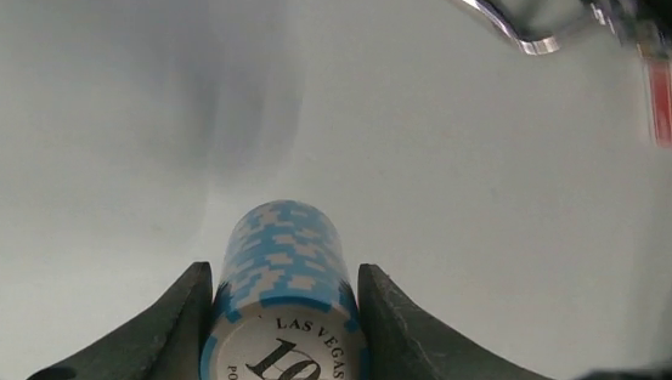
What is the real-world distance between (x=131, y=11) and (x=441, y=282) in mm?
206

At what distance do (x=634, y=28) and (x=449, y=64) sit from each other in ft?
0.33

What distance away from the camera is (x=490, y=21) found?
24.2 cm

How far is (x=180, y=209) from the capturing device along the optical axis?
19.2 centimetres

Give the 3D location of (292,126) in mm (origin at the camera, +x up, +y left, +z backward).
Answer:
(25, 18, -209)

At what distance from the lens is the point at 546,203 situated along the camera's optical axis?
1.044ft

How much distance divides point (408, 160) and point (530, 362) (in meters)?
0.21

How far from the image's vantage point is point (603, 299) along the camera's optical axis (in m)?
0.40

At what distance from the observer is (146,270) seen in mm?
192

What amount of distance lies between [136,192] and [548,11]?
0.705 ft

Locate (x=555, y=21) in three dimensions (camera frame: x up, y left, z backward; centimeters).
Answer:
(8.5, -11.0, -27.3)

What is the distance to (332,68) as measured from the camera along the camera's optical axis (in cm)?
21.0

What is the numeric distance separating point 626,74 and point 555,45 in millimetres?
73

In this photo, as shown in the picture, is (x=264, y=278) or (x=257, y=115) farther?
(x=257, y=115)

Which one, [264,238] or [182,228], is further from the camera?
[182,228]

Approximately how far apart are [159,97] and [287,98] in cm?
5.0

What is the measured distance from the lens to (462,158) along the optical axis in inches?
10.52

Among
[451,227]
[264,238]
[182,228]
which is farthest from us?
[451,227]

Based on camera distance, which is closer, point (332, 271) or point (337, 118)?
point (332, 271)

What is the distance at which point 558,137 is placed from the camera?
1.001ft

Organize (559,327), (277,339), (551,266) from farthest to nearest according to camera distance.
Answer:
(559,327) > (551,266) > (277,339)

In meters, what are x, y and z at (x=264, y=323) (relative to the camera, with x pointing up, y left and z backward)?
(-0.030, 0.016, -0.114)

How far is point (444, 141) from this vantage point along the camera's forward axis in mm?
257
